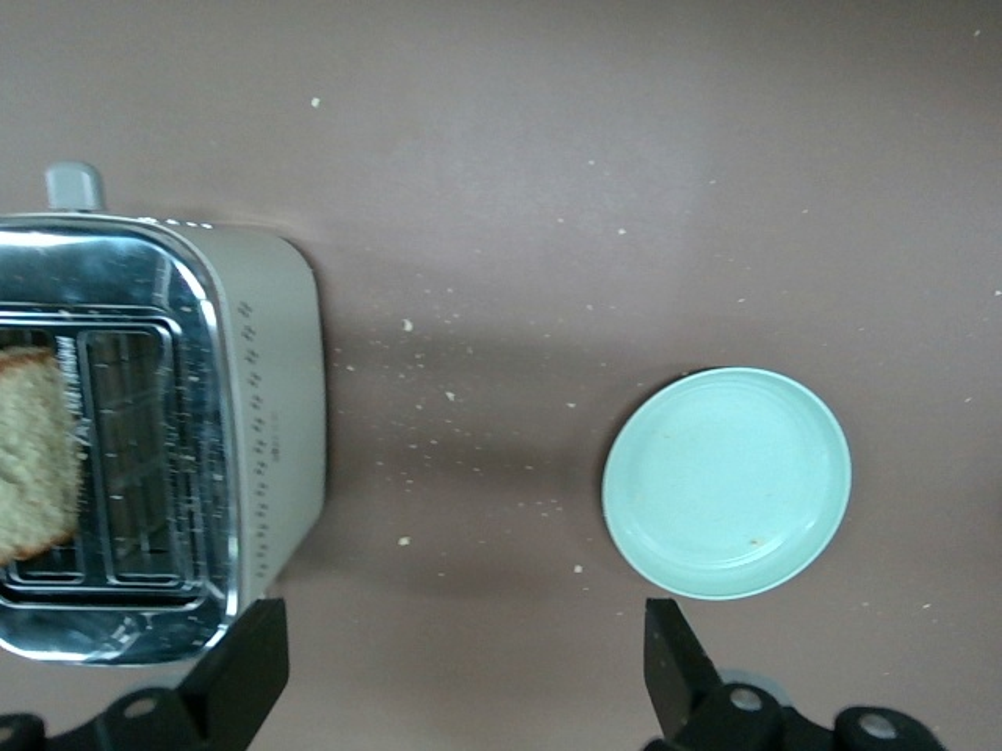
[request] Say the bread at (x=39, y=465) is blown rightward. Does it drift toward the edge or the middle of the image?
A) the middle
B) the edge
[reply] A
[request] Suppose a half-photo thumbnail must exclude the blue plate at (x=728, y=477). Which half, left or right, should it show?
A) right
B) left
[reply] B
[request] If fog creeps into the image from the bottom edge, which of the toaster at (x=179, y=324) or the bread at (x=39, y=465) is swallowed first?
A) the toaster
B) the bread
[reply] B
